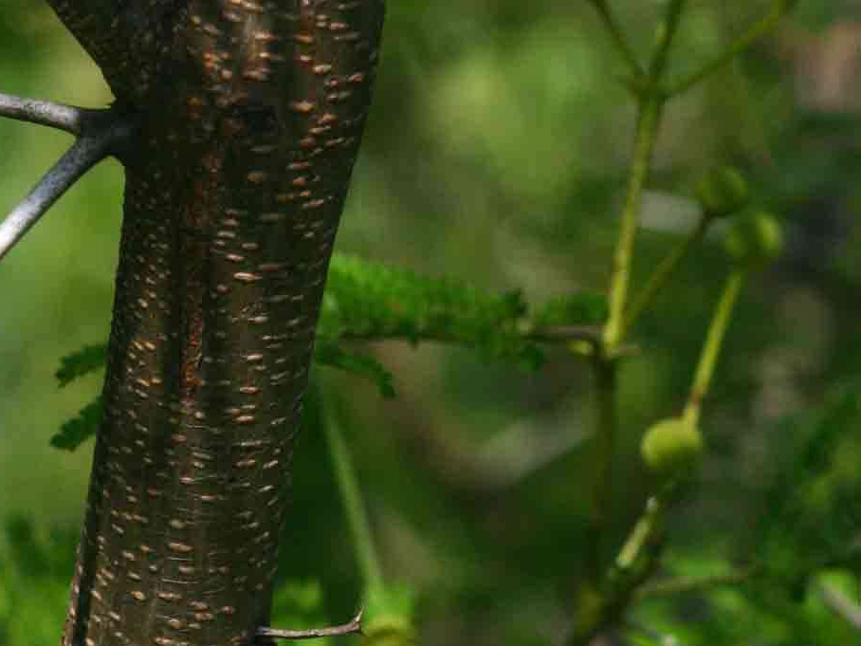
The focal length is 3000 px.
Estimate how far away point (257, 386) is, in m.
0.351
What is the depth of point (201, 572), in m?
0.357
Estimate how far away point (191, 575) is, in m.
0.357
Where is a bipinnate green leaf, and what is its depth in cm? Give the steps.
Pixel: (422, 310)
Edges: (325, 291), (526, 329)
Apparent span = sqrt((526 - 325)^2 + (329 - 291)^2) = 205 px
True span ≈ 3.0 cm
Depth = focal length * true span / apparent span = 3000 * 3.0 / 205 = 43.9 cm
